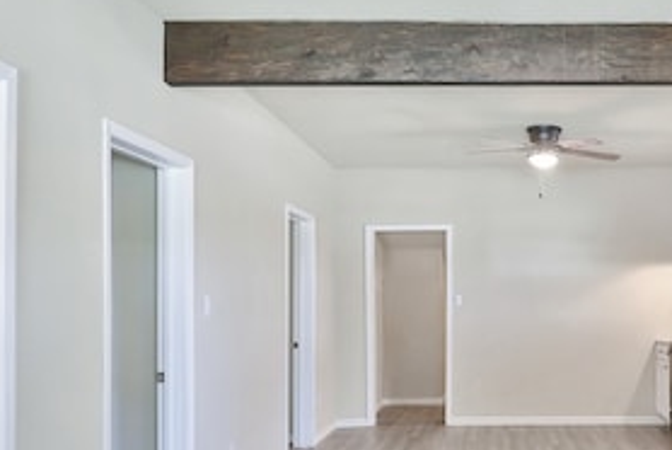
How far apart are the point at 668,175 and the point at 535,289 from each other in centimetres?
181

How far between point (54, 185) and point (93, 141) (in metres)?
0.34

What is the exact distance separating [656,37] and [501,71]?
787mm

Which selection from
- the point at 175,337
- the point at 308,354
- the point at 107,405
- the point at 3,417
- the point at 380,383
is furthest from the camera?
the point at 380,383

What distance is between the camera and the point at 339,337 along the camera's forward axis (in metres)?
7.34

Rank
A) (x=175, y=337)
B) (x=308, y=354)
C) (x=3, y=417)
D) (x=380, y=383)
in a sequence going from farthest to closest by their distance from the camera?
(x=380, y=383) > (x=308, y=354) > (x=175, y=337) > (x=3, y=417)

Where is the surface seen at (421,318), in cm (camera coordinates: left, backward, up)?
(-115, -922, -123)

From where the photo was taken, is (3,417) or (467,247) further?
(467,247)

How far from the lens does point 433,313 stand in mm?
9193

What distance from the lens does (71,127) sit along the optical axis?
3.09m

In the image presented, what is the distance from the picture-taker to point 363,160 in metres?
6.99

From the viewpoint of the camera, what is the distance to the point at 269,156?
17.7 feet

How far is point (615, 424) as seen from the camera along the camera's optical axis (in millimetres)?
6565

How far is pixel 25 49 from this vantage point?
9.36 feet

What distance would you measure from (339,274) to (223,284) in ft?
9.93

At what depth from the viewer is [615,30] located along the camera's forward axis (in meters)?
3.38

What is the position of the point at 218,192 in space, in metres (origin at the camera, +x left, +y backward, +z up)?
(0.64, -4.45, 0.17)

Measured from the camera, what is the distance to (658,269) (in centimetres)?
670

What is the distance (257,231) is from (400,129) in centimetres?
141

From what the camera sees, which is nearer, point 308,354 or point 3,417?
point 3,417

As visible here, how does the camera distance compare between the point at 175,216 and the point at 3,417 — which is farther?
the point at 175,216

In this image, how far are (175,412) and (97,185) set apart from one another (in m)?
1.36

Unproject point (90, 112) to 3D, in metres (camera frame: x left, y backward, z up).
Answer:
(0.94, -3.23, 0.44)
